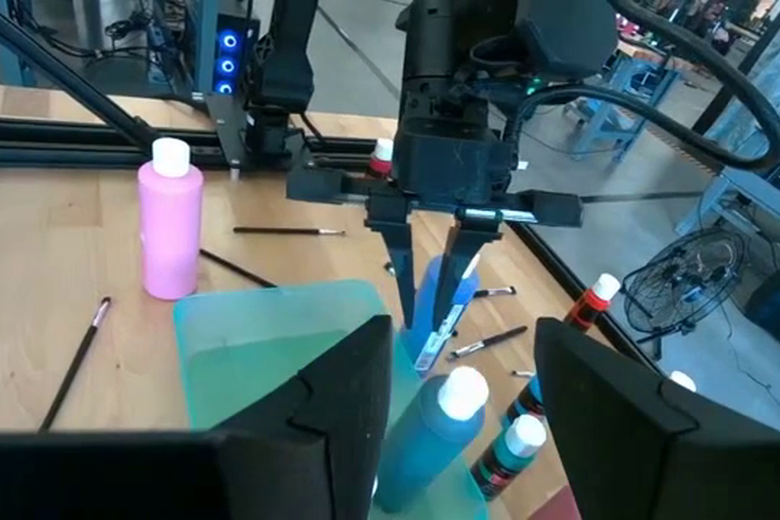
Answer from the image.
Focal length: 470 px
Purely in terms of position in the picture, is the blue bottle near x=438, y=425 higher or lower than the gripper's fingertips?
lower
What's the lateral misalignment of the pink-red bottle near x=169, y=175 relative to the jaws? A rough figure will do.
left 22 cm
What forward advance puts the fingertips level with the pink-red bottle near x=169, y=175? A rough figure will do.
29 cm
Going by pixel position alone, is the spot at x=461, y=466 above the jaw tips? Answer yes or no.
no
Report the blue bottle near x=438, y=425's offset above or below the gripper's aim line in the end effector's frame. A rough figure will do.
down 16 cm
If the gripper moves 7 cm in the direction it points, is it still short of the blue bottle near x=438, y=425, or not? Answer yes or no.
yes
